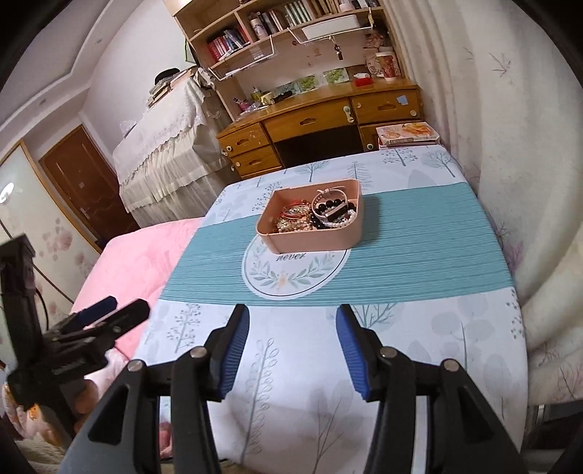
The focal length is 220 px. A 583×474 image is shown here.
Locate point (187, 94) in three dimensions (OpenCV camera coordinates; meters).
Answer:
(-0.707, -1.056, 1.108)

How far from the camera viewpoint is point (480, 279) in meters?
0.213

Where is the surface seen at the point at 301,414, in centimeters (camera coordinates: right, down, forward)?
(1.1, 18.6, 20.5)

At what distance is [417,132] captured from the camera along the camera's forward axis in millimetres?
699

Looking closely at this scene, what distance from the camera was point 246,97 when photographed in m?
1.400

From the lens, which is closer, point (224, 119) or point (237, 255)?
point (237, 255)

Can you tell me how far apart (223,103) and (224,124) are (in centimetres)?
16.8

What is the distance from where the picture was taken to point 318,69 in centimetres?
116.3

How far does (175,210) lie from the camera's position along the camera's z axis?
1.694 meters

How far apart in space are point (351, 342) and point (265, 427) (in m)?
0.215

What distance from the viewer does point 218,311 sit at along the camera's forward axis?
1.181 ft

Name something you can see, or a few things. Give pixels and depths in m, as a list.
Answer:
- tray [313, 241]: 0.344 m

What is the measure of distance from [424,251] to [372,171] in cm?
24.5

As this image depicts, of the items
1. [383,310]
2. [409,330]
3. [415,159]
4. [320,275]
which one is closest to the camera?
[409,330]

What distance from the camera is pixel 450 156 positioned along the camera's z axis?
0.389 metres

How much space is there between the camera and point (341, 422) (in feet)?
0.603

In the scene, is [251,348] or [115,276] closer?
[251,348]

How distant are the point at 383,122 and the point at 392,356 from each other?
1145 millimetres
